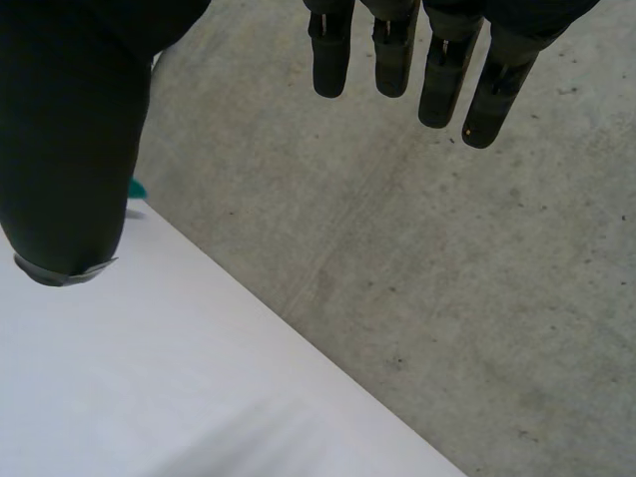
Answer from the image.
Comparing the spot at pixel x=83, y=358 with the spot at pixel x=196, y=47, the object at greater depth is the spot at pixel x=196, y=47.
The camera is separated from the spot at pixel x=575, y=138 by 58.0 centimeters.
The estimated depth of the spot at pixel x=259, y=407 from the camera is 45.3 centimeters.
The spot at pixel x=617, y=303 sits 55.2 centimeters from the camera.
Looking through the camera, the spot at pixel x=126, y=305 is about 47.7 centimeters away.
The spot at pixel x=305, y=141 has a depth from the camera of 73.9 centimeters.
